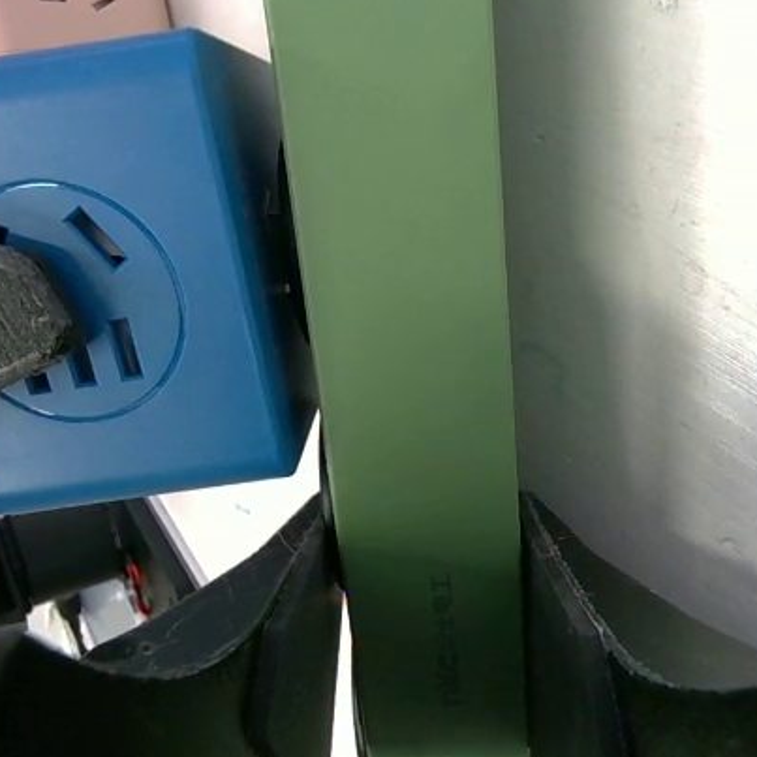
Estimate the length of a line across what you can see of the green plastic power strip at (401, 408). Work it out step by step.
True size ≈ 2.7 cm
Edges: (323, 413), (511, 402)
Apparent size = √((511 - 323)² + (413 - 402)²) = 188 px
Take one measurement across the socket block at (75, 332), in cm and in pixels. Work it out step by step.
True size ≈ 6.1 cm
Edges: (36, 53), (100, 501)
Apparent size = √((100 - 36)² + (501 - 53)²) = 453 px
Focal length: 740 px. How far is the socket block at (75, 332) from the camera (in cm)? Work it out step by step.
Distance = focal length · true size / apparent size = 740 · 6.1 / 453 = 10.0 cm
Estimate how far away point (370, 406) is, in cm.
10.6
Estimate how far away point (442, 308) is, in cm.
10.3
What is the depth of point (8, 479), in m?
0.11
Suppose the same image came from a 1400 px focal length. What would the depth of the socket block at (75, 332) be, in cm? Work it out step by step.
Distance = focal length · true size / apparent size = 1400 · 6.1 / 453 = 18.9 cm
